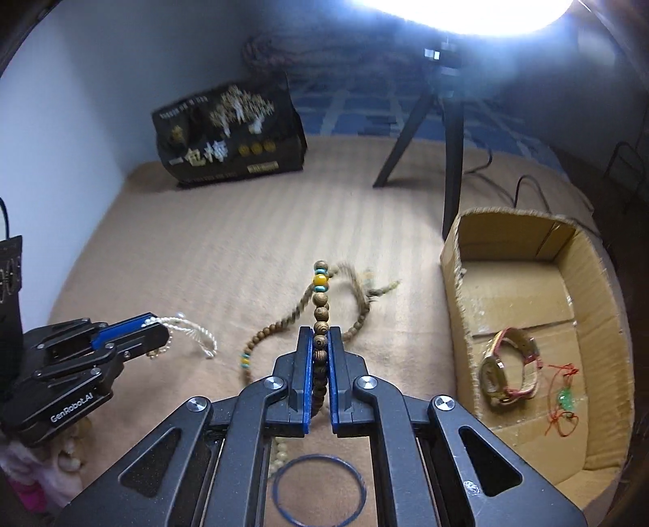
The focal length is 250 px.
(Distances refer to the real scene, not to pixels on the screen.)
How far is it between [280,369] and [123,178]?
641 mm

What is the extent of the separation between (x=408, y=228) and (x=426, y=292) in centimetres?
7.9

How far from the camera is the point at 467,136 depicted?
0.38 m

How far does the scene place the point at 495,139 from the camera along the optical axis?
0.37 m

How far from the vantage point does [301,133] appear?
1.062 ft

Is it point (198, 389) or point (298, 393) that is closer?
point (298, 393)

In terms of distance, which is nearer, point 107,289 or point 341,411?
point 341,411

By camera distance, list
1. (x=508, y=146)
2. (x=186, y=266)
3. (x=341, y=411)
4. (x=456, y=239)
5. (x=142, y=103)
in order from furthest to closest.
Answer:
(x=142, y=103), (x=508, y=146), (x=186, y=266), (x=456, y=239), (x=341, y=411)

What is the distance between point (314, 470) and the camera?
14.1 cm

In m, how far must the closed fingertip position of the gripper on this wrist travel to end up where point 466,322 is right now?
0.09

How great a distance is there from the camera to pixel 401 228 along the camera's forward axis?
25.9 centimetres

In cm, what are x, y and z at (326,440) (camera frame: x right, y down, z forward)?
(0.5, 12.7, 15.4)

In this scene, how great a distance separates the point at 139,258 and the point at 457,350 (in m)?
0.40

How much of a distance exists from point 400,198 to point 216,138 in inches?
10.68

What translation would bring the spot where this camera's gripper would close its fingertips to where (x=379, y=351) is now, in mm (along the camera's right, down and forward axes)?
(47, 29, 60)

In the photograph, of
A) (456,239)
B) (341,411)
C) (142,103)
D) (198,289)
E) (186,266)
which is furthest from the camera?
(142,103)

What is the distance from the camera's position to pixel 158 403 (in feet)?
0.59

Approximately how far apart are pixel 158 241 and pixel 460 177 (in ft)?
1.29

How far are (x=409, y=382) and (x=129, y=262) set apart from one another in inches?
15.51

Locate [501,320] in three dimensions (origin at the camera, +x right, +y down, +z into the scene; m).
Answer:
(0.159, 0.045, 0.173)

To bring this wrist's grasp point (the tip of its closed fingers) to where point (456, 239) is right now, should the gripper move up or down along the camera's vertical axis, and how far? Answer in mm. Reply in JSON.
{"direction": "up", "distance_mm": 59}

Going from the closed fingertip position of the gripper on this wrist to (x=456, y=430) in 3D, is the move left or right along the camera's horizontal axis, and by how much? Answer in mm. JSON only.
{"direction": "right", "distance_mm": 35}

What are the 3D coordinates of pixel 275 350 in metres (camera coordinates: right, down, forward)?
(-0.038, 0.069, 0.203)

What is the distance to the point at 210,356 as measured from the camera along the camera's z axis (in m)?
0.21

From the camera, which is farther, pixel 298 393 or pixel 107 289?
pixel 107 289

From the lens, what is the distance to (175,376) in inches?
7.75

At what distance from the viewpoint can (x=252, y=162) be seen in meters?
0.33
